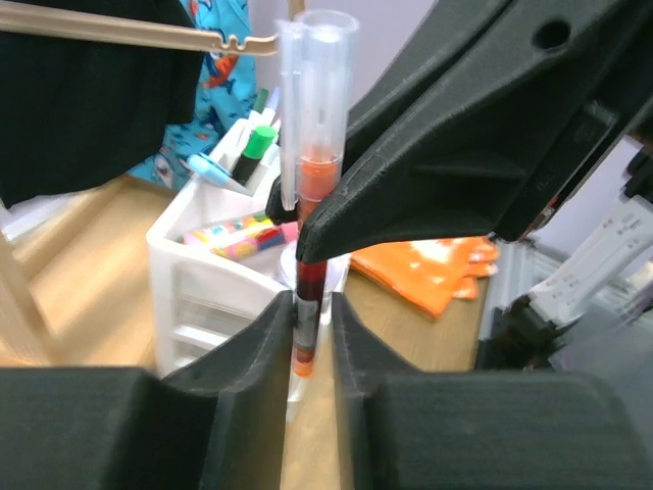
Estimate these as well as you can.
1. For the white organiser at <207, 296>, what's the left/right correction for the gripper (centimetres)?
Maybe 10.5 centimetres to the left.
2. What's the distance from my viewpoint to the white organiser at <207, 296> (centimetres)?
I'd say 36.4 centimetres.
